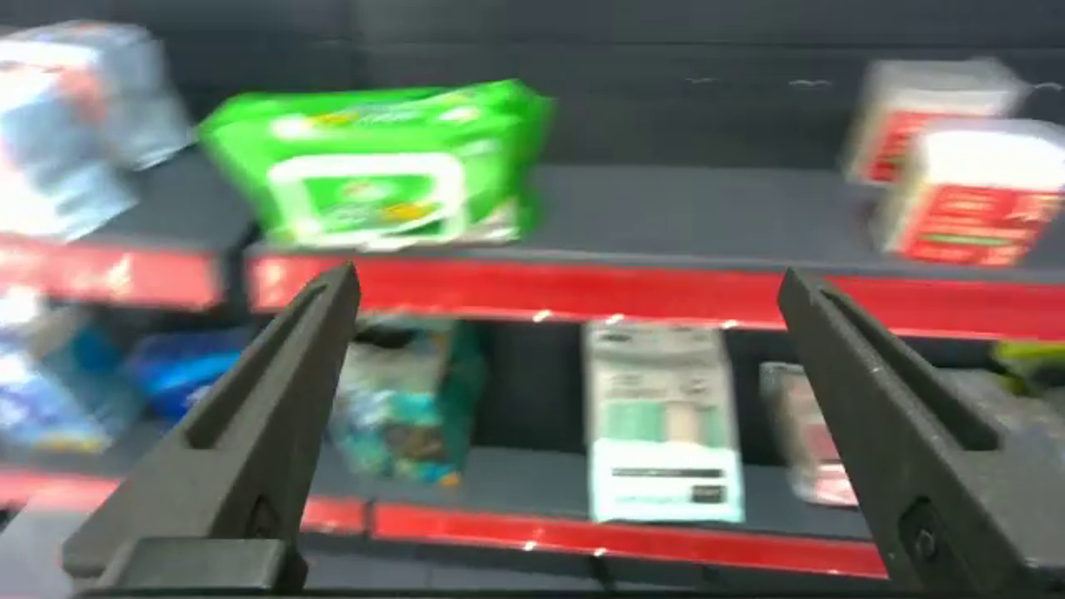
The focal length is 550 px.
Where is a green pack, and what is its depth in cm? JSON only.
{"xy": [383, 158], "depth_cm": 34.7}
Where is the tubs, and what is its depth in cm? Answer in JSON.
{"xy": [956, 183], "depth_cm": 32.8}
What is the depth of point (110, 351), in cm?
77.3
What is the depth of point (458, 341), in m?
0.658
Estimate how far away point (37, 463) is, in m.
0.806
